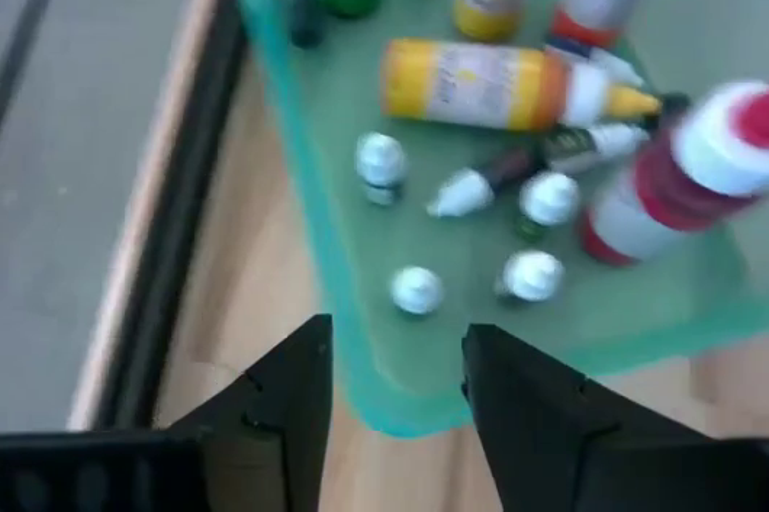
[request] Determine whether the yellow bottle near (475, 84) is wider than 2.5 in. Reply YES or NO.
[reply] NO
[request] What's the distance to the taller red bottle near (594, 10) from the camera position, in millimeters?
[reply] 211 mm
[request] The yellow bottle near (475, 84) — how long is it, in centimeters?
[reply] 12.4 cm
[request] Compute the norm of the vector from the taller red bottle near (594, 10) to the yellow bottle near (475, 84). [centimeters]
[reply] 6.6 cm
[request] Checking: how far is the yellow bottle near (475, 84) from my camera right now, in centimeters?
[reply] 20.6 cm
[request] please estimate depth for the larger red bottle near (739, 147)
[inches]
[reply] 4.8 in
